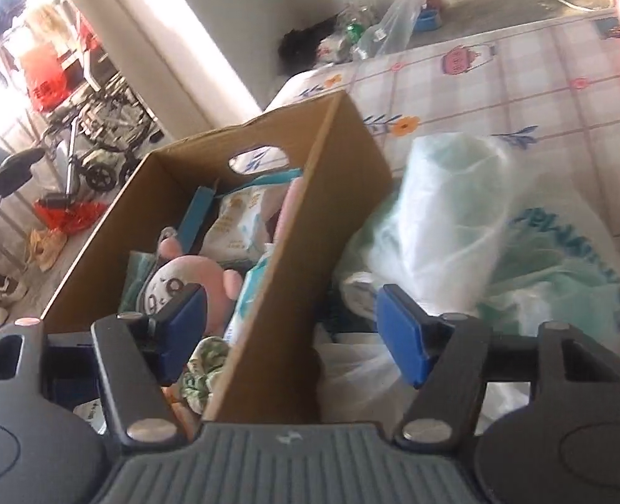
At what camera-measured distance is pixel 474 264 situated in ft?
0.830

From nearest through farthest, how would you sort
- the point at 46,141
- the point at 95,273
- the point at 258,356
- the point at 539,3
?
the point at 258,356 < the point at 95,273 < the point at 539,3 < the point at 46,141

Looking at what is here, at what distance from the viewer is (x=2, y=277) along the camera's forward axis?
82.00 inches

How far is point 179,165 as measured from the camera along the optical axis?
1.903 feet

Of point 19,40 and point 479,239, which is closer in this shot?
point 479,239

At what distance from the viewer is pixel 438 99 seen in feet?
1.804

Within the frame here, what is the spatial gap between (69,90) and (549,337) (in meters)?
2.399

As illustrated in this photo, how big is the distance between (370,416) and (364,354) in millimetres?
38

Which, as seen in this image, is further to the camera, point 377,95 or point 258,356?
point 377,95

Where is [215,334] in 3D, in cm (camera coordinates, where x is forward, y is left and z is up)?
(44.2, 9.0, -8.1)

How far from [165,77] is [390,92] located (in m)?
1.442

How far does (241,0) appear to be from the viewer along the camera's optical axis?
68.00 inches

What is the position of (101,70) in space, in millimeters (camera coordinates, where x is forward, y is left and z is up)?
(1836, 940, 795)

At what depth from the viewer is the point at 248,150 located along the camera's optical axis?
520mm

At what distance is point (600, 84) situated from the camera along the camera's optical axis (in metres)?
0.413

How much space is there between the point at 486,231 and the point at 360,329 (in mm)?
102

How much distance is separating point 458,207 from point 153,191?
1.400ft

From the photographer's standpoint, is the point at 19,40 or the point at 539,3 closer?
the point at 539,3

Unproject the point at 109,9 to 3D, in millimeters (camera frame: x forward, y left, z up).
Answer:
(1525, 785, 926)

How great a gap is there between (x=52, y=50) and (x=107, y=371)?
8.137 ft

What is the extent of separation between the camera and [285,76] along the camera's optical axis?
1.884 metres

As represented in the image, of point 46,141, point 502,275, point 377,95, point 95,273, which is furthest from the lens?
point 46,141

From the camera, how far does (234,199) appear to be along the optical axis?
0.535m
